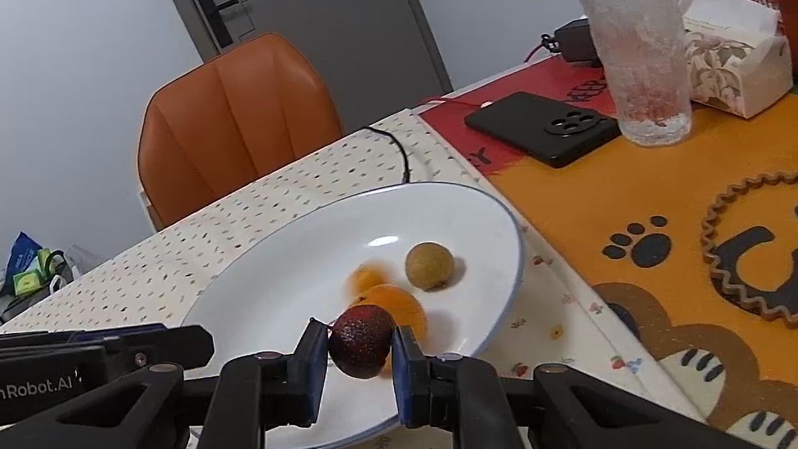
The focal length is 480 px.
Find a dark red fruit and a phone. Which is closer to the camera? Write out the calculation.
Dark red fruit: pixel (361, 334), depth: about 13.4 cm
Phone: pixel (555, 132), depth: about 35.9 cm
Compare the depths: 13.4 < 35.9
Answer: dark red fruit
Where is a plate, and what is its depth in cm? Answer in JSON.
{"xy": [289, 278], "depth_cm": 32.0}
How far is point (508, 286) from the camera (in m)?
0.195
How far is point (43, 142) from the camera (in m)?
1.710
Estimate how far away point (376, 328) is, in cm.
13.5
